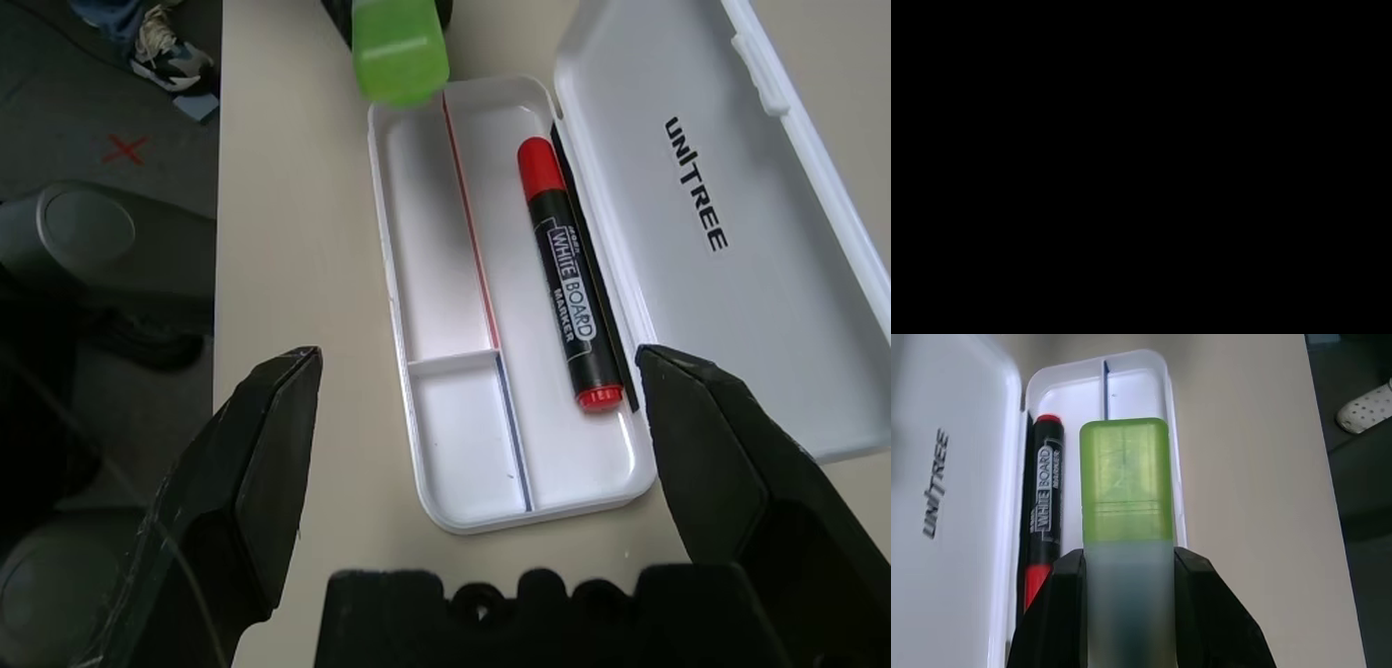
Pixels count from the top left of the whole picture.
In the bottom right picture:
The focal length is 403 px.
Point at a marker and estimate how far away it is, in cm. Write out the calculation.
Pixel: (1043, 497)
Endpoints: (1030, 512), (1061, 514)
Size in the image = sqrt((1061 - 1030)^2 + (514 - 512)^2) = 31 px
Real size ≈ 1.7 cm
Depth = focal length * real size / size in the image = 403 * 1.7 / 31 = 22.1 cm
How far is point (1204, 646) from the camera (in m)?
0.083
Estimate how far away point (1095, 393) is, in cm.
24.2
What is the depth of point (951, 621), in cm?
17.5
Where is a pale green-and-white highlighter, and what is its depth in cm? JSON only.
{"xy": [1124, 476], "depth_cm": 11.5}
